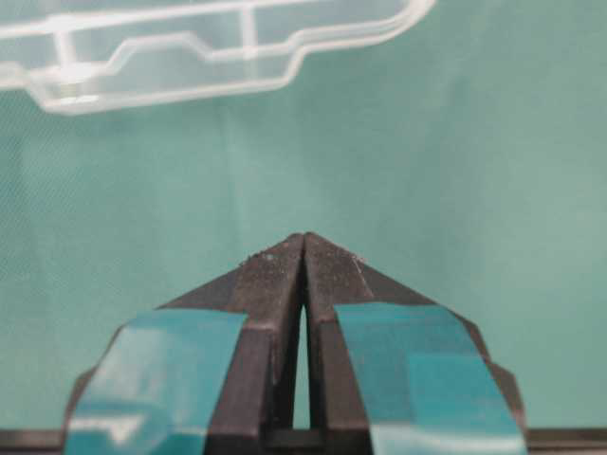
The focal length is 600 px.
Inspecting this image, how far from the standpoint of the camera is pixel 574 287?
264 mm

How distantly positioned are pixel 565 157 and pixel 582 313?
72mm

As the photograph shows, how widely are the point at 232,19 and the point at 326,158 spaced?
6.3 centimetres

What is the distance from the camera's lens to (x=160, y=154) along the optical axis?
9.12 inches

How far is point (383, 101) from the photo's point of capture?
9.22 inches

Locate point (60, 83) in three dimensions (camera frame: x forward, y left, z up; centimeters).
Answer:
(22.1, 8.5, 5.1)

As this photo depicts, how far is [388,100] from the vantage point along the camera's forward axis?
0.234 metres

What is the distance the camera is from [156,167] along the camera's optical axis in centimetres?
23.3

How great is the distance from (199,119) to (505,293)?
0.149 m

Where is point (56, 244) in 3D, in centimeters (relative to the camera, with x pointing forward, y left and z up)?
(23.8, 9.3, -0.8)

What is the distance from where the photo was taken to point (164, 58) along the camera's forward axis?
0.727 ft

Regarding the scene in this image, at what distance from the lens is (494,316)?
0.264 meters

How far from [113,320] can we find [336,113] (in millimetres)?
124

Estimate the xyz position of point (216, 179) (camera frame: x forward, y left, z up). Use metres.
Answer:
(0.236, 0.030, 0.017)

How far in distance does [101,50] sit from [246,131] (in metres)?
0.060

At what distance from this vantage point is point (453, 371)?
0.073 meters

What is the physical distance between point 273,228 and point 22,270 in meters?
0.101

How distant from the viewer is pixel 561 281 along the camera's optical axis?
262 millimetres
